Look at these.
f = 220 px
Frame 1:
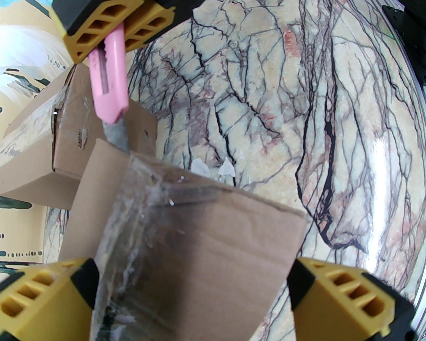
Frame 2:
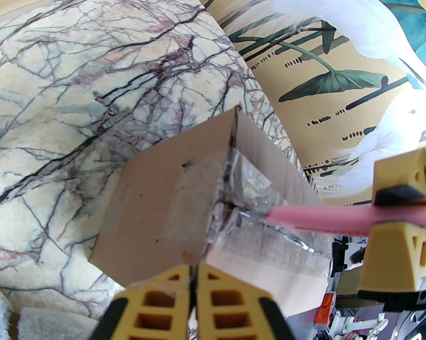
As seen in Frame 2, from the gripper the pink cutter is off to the right.
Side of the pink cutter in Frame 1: left.
